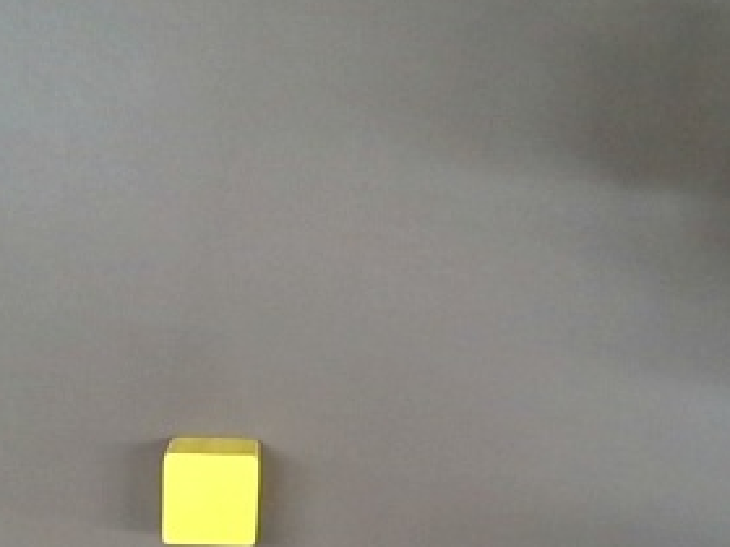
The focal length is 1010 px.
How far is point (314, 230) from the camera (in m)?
0.55
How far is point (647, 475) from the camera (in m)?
0.57
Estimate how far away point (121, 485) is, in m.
0.57
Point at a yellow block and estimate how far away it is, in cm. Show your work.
Pixel: (215, 475)
Endpoints: (162, 492), (259, 492)
Span in pixels = 259 - 162 = 97 px
Actual span ≈ 5.0 cm
Depth = focal length · actual span / span in pixels = 1010 · 5.0 / 97 = 52.1 cm
